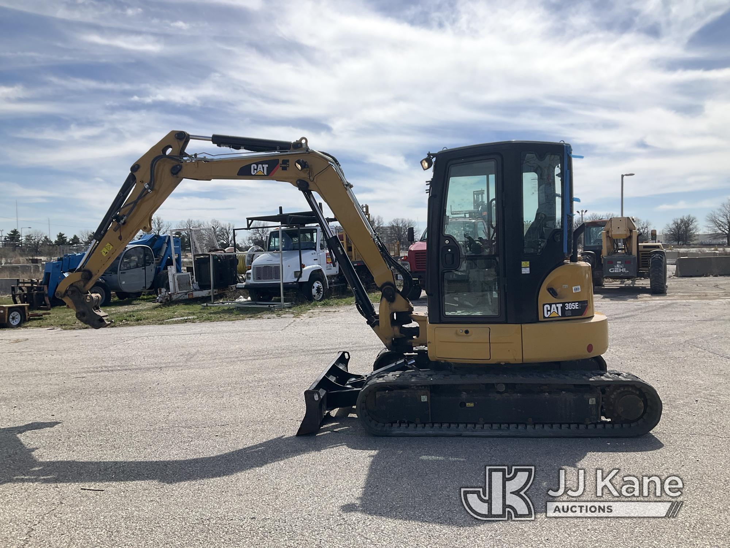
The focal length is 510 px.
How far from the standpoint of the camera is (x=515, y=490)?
159 inches

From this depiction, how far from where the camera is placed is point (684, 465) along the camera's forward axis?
432 cm

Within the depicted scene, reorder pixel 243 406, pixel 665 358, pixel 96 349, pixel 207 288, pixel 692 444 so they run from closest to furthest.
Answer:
pixel 692 444
pixel 243 406
pixel 665 358
pixel 96 349
pixel 207 288

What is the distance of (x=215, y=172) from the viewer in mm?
6492

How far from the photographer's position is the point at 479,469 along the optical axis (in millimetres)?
4395

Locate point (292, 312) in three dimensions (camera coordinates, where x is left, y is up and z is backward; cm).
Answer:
(225, -119, -1584)

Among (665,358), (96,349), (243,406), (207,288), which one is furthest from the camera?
(207,288)

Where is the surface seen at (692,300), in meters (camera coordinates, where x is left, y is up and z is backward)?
(-9.90, -0.80, -15.48)

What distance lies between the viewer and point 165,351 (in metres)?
10.4

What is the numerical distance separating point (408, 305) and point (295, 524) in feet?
10.3

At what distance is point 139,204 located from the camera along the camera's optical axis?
6629mm

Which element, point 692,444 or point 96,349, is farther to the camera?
point 96,349

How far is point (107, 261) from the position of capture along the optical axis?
670 cm

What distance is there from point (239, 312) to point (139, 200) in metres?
10.2

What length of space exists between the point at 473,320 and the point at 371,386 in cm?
125

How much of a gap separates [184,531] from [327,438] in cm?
195

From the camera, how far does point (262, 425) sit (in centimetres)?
571

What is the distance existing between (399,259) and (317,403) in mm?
14151

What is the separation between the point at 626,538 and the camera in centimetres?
333

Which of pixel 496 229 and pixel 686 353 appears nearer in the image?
pixel 496 229

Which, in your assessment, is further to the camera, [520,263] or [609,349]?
[609,349]

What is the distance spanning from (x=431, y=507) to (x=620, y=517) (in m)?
1.31

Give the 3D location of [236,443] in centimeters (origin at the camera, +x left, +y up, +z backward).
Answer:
(131, -172, -521)
